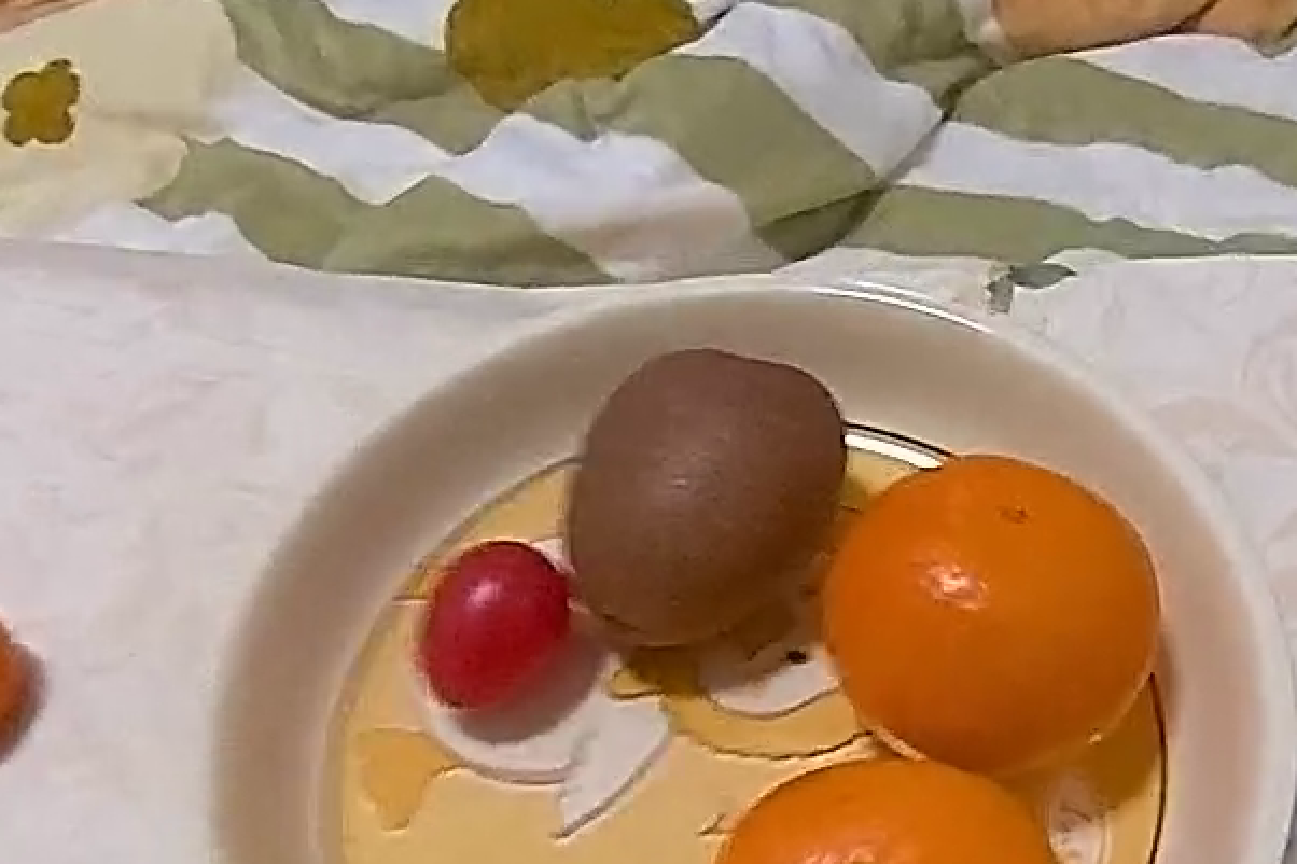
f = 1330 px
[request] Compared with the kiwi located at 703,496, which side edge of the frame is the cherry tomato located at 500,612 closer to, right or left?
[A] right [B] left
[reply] [B] left
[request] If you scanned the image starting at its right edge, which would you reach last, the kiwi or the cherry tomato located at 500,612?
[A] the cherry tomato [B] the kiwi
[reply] [A] the cherry tomato
